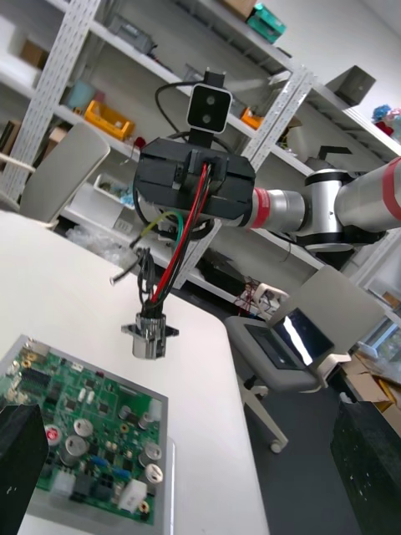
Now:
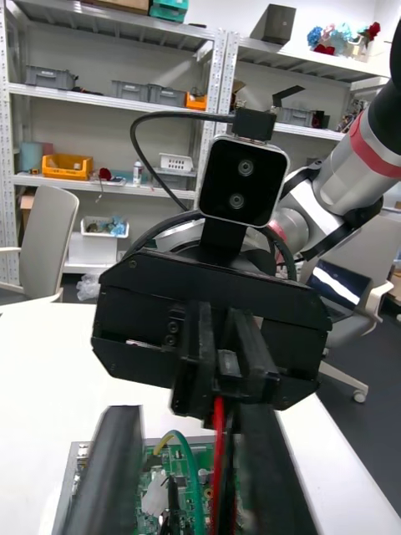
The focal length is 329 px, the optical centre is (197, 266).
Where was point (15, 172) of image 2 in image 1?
[59, 103]
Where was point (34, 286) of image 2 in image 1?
[32, 207]
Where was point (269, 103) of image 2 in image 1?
[315, 151]
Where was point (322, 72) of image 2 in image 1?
[374, 147]
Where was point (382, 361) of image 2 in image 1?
[310, 425]
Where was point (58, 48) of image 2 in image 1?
[151, 12]
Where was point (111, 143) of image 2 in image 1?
[159, 119]
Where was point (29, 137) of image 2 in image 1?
[87, 78]
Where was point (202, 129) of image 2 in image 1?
[246, 145]
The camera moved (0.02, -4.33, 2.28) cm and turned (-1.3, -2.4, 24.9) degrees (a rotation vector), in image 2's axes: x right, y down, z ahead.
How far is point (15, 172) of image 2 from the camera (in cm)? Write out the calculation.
Same point in image 1: (59, 103)
Lens distortion: small
Without the rotation = (59, 103) rotated by (1.3, 2.4, -24.9) degrees = (17, 167)
Disparity in y = 167 − 172 = -5 px, too small to triangulate
Depth ≈ 238.7 cm
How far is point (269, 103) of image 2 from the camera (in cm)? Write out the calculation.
Same point in image 1: (315, 151)
Lens distortion: small
Without the rotation = (315, 151) rotated by (1.3, 2.4, -24.9) degrees = (269, 98)
Disparity in y = 98 − 103 = -5 px, too small to triangulate
Depth ≈ 286.6 cm
